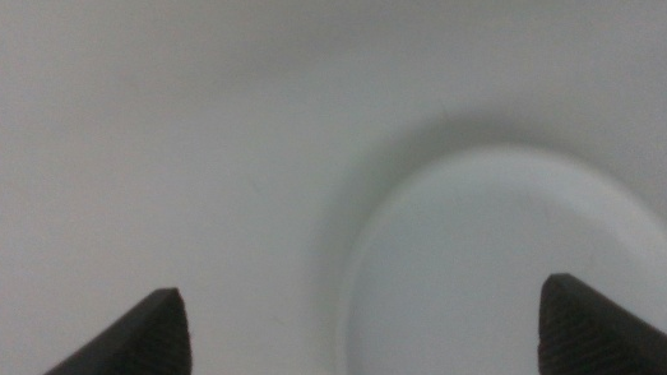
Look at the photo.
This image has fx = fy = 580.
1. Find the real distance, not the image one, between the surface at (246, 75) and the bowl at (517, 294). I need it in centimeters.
Approx. 18.7 centimeters.
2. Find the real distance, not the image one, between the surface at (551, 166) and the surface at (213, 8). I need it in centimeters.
Approx. 21.5 centimeters.
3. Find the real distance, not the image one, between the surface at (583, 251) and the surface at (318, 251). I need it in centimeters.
Approx. 14.4 centimeters.
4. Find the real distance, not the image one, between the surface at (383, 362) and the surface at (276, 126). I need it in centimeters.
Approx. 13.5 centimeters.
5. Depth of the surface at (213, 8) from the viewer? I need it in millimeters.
Approx. 335 millimeters.
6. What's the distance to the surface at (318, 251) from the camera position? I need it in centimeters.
Approx. 29.2 centimeters.
